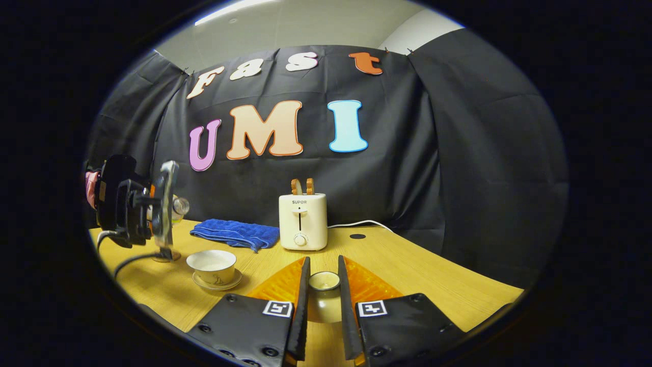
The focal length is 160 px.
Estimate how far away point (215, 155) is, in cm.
75.2
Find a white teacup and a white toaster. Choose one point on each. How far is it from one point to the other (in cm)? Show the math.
White teacup: at (211, 263), depth ≈ 21.4 cm
White toaster: at (302, 207), depth ≈ 43.0 cm
Offset in the image plane ≈ 17.6 cm
Depth offset = 43.0 − 21.4 = 21.6 cm
Distance = √(offset in the image plane² + depth offset²) = √(17.6² + 21.6²) = 27.9 cm
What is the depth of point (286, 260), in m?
0.369
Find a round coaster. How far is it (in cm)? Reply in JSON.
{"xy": [232, 284], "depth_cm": 19.9}
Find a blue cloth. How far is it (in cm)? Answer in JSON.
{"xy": [243, 235], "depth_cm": 47.8}
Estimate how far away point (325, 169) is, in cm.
76.2
